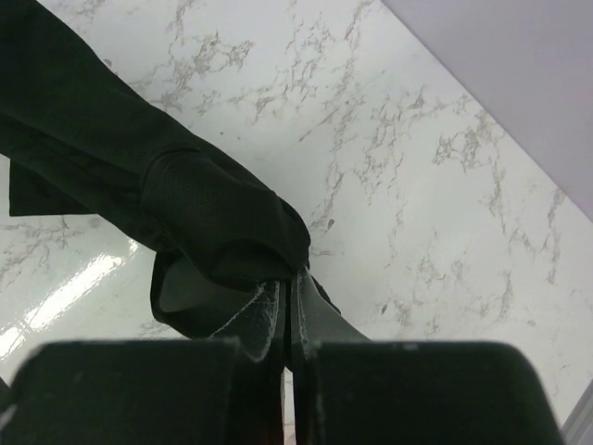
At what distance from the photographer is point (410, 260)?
19.10 inches

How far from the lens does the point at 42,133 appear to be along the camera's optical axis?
227mm

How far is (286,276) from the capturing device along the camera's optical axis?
5.01 inches

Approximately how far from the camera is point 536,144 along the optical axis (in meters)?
0.54

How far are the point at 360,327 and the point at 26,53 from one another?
0.41 metres

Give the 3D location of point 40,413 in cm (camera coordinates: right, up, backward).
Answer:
(-2.1, -1.6, -3.0)

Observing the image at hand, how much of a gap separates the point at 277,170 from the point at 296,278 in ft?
1.20

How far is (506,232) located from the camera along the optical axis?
20.55 inches

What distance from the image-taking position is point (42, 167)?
23.4cm

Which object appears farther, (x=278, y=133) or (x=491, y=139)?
(x=491, y=139)

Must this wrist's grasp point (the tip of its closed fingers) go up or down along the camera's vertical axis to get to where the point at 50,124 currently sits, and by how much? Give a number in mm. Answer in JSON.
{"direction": "up", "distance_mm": 81}

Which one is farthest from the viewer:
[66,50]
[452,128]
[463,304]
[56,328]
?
[452,128]

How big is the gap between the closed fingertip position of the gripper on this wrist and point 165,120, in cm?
13.8

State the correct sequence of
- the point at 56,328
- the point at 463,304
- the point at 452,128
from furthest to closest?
the point at 452,128 > the point at 463,304 > the point at 56,328

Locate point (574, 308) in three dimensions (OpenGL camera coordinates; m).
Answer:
(0.403, -0.122, -0.515)

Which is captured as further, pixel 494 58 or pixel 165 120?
pixel 494 58

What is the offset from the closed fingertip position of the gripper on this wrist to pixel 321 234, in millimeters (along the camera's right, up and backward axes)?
(36, 7, -321)

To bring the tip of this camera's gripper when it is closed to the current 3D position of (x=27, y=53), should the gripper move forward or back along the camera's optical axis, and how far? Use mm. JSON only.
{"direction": "forward", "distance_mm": 63}

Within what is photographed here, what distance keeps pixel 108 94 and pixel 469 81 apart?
0.53 meters

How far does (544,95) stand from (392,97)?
0.658 feet

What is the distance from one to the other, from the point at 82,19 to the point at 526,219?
0.68 meters

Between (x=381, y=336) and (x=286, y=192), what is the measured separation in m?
0.22

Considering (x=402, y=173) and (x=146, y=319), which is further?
(x=402, y=173)

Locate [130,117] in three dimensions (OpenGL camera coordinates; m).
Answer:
(-0.101, 0.065, -0.222)

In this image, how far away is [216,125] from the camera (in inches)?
18.75

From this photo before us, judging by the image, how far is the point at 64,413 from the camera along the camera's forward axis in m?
0.03

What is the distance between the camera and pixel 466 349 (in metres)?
0.03
